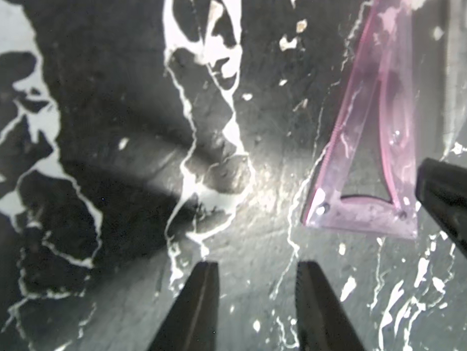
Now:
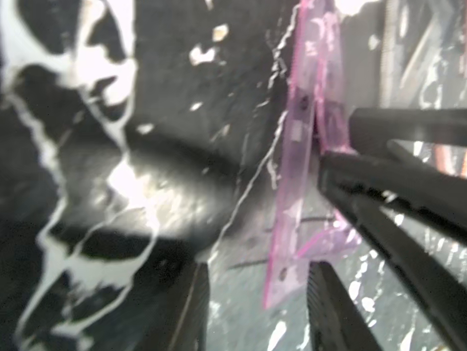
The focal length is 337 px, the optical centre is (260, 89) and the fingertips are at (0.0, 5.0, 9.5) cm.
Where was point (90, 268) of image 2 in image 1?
[209, 195]
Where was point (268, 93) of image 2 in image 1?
[340, 75]
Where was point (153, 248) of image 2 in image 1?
[251, 188]
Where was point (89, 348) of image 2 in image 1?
[206, 255]
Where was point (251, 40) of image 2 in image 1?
[326, 32]
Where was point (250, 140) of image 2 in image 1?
[325, 112]
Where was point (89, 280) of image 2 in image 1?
[208, 204]
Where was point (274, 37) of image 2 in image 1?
[345, 29]
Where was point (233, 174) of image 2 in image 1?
[311, 140]
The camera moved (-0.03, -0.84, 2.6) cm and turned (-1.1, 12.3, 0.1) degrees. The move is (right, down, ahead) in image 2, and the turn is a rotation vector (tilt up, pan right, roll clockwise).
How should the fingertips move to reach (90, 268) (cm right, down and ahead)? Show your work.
Match in image 1: (209, 195)
Lens distortion: small
Corrected for the turn = (209, 195) rotated by (1.1, -12.3, -0.1) degrees = (132, 194)
Shift in y = 194 − 268 = -74 px
Pixels from centre = 194 − 89 = 105 px
Depth = (focal length × move down − pixels from centre × move ahead) ÷ shift = (337 × (-0.84) − 105 × 2.6) ÷ (-74) = (-283.08 − 273) ÷ (-74) = -556.08 ÷ (-74) = 7.5 cm
Right of the camera ≈ -3.8 cm
Down from the camera ≈ 3.7 cm
Offset = (right, down, depth) − fingertips = (-3.8, 3.7, 7.5) − (0.0, 5.0, 9.5) = (-3.8, -1.3, -2.0) cm
Between the fingers? no
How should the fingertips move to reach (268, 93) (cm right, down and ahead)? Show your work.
Match in image 1: (340, 75)
Lens distortion: small
Corrected for the turn = (340, 75) rotated by (1.1, -12.3, -0.1) degrees = (266, 69)
Shift in y = 69 − 93 = -24 px
Pixels from centre = 69 − 89 = -20 px
Depth = (focal length × move down − pixels from centre × move ahead) ÷ shift = (337 × (-0.84) − (-20) × 2.6) ÷ (-24) = (-283.08 − (-52)) ÷ (-24) = -231.08 ÷ (-24) = 9.6 cm
Right of the camera = (x − centre x) × depth ÷ focal length = (268 − 260) × 9.6 ÷ 337 = 0.2 cm
Down from the camera = (y − centre y) × depth ÷ focal length = (93 − 89) × 9.6 ÷ 337 = 0.1 cm
Offset = (right, down, depth) − fingertips = (0.2, 0.1, 9.6) − (0.0, 5.0, 9.5) = (0.2, -4.9, 0.1) cm
Between the fingers? no
